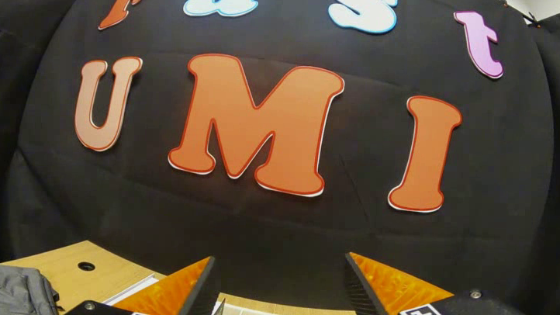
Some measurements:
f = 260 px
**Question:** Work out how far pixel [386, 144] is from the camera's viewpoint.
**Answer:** From where the picture was taken, pixel [386, 144] is about 50.0 cm away.

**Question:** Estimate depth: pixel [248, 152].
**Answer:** The distance between the lens and pixel [248, 152] is 52.5 cm.

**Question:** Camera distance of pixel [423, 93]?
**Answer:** The distance from the camera to pixel [423, 93] is 49.7 cm.

